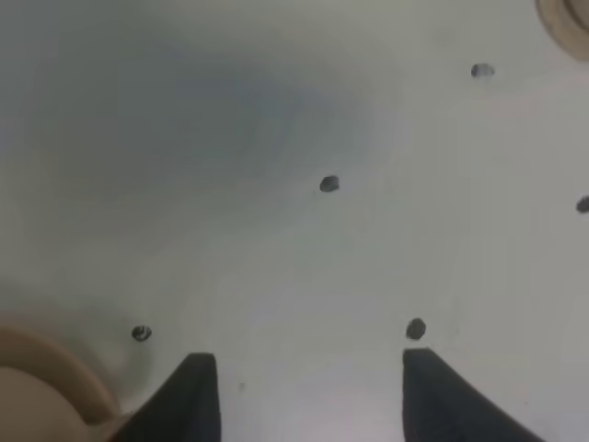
the depth at the spot at pixel x=188, y=217? Roughly is fine.
=> 22 cm.
the depth at the spot at pixel x=535, y=260? Roughly is fine.
=> 23 cm.
the depth at the spot at pixel x=321, y=426? Roughly is fine.
=> 23 cm.
the depth at the spot at pixel x=521, y=359? Roughly is fine.
=> 24 cm.
the depth at the spot at pixel x=97, y=131? Roughly is fine.
=> 22 cm.
the depth at the spot at pixel x=269, y=392? Roughly is fine.
=> 23 cm.
How far is the spot at pixel x=269, y=392 located from the spot at pixel x=535, y=260? Roughly is fine.
=> 12 cm.
